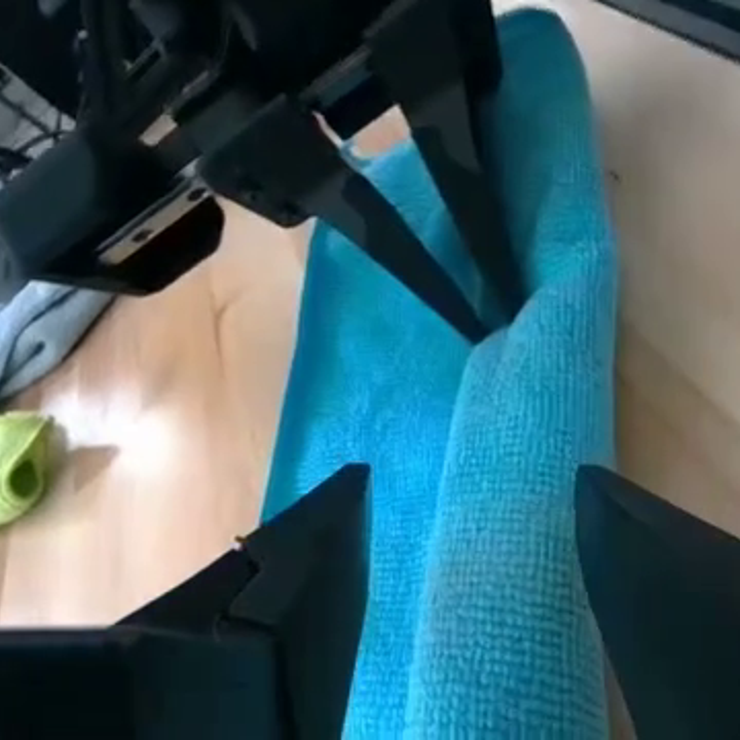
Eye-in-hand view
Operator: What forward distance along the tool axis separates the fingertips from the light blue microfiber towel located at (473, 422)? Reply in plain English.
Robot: About 3cm along the axis.
